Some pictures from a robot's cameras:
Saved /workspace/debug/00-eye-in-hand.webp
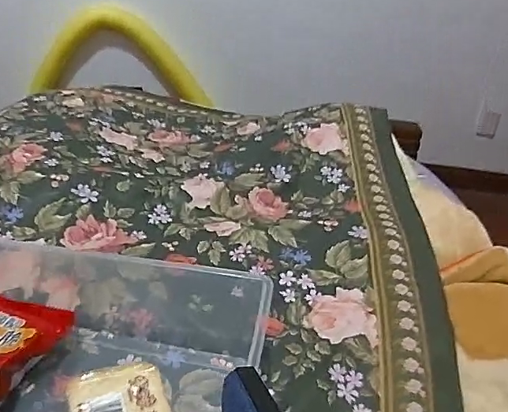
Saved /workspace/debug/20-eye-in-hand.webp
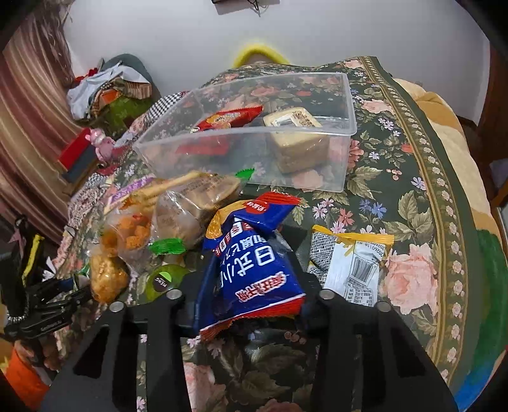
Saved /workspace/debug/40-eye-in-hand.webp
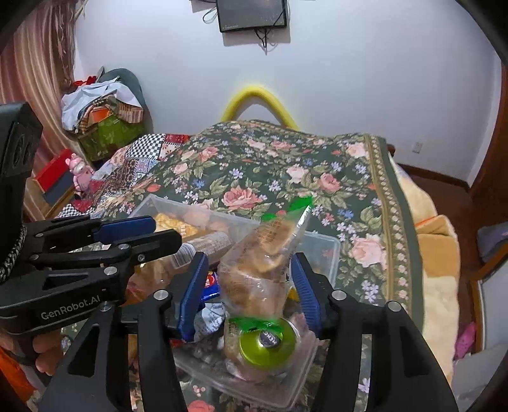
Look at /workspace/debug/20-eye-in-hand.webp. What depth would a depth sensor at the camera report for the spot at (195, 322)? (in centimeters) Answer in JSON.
{"result_cm": 6.4}
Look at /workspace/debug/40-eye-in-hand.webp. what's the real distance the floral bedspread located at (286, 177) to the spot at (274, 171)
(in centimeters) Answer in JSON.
{"result_cm": 2.6}
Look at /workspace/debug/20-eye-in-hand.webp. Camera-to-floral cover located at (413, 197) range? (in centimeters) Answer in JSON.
{"result_cm": 13.3}
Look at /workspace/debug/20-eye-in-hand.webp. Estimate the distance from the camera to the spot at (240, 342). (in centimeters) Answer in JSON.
{"result_cm": 11.1}
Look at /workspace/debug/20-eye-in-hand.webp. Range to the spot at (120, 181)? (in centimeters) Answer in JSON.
{"result_cm": 30.9}
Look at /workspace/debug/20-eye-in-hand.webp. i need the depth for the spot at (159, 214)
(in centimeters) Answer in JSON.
{"result_cm": 14.4}
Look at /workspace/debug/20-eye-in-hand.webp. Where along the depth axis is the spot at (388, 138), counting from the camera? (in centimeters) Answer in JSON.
{"result_cm": 18.6}
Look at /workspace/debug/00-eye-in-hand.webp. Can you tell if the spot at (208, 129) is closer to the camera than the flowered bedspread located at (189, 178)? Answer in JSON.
{"result": false}
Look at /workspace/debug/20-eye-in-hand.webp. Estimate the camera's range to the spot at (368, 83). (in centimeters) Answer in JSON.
{"result_cm": 28.2}
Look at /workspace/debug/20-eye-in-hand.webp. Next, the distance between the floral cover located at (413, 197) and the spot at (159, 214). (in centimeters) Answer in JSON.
{"result_cm": 22.2}
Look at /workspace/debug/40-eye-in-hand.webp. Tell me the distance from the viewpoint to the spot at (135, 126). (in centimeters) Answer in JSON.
{"result_cm": 121.4}
